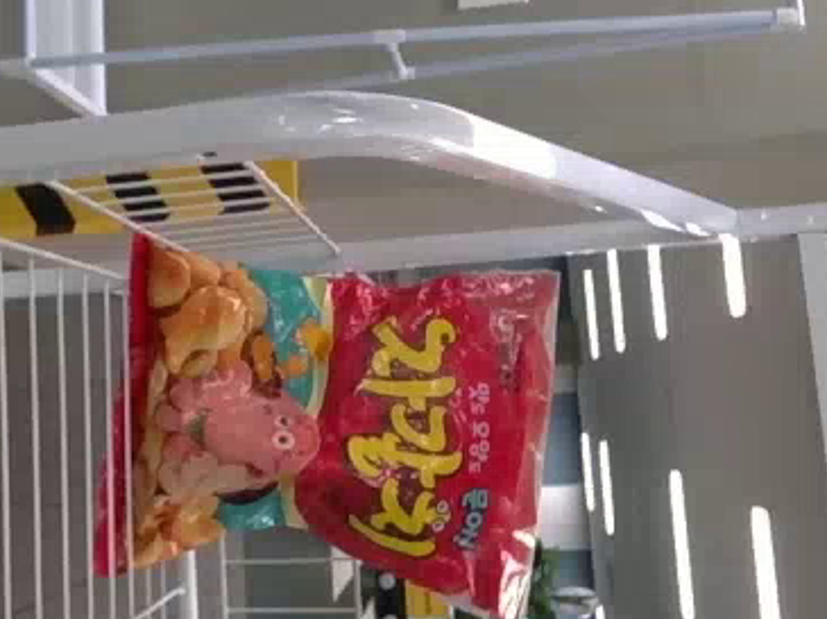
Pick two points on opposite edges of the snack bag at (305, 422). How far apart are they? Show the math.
True size ≈ 20.8 cm
Edge pixels: (119, 400), (540, 450)
Size in pixels = √((540 - 119)² + (450 - 400)²) = 424 px
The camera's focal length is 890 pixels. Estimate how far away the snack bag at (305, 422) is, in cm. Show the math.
Distance from the camera = focal length · true size / size in pixels = 890 · 20.8 / 424 = 43.7 cm
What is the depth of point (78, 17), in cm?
148.2
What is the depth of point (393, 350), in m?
0.435
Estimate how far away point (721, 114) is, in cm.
142.8
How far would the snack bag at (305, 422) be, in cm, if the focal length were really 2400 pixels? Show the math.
Distance from the camera = focal length · true size / size in pixels = 2400 · 20.8 / 424 = 117.7 cm
